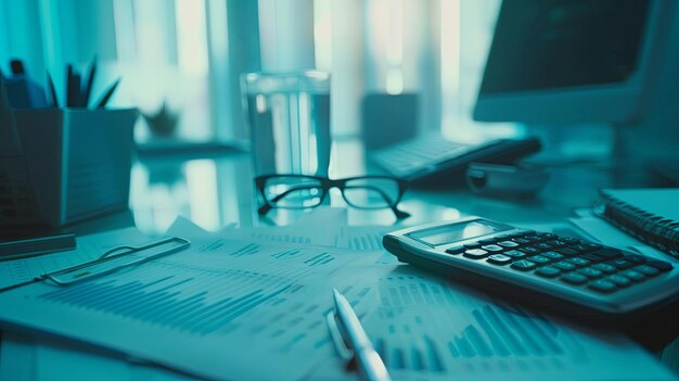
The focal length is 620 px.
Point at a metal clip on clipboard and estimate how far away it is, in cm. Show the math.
Pixel: (116, 261)
Edge pixels: (38, 279), (189, 241)
Apparent span = √((189 − 38)² + (279 − 241)²) = 156 px
Real span ≈ 9.9 cm
Distance from the camera = focal length × real span ÷ apparent span = 620 × 9.9 ÷ 156 = 39.3 cm
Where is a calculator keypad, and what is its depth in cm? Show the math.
Pixel: (565, 259)
Edge pixels: (448, 249), (671, 268)
Apparent span = √((671 − 448)² + (268 − 249)²) = 224 px
Real span ≈ 11.6 cm
Distance from the camera = focal length × real span ÷ apparent span = 620 × 11.6 ÷ 224 = 32.1 cm
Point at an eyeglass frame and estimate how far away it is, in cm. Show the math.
Pixel: (327, 189)
Edge pixels: (257, 189), (402, 193)
Apparent span = √((402 − 257)² + (193 − 189)²) = 145 px
Real span ≈ 14.2 cm
Distance from the camera = focal length × real span ÷ apparent span = 620 × 14.2 ÷ 145 = 60.7 cm
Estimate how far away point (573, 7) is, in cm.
67.7
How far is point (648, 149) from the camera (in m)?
0.788
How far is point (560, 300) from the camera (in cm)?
28.7
